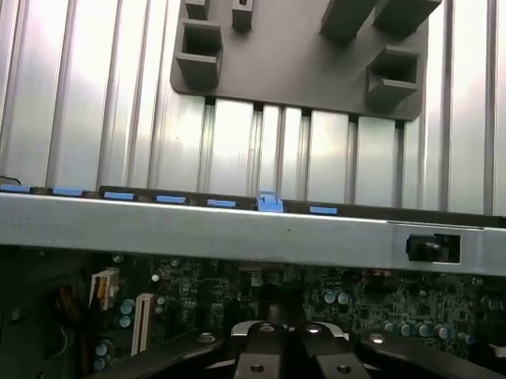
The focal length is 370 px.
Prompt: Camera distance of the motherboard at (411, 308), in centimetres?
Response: ~27.3 centimetres.

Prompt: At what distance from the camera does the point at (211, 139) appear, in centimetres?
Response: ~30.3 centimetres.

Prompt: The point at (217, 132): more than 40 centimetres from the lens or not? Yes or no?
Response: No.

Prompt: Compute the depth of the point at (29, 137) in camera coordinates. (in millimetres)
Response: ~292 millimetres.

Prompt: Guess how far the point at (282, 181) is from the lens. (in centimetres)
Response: ~29.8 centimetres.

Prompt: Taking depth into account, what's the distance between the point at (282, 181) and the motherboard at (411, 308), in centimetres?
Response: ~13.7 centimetres.

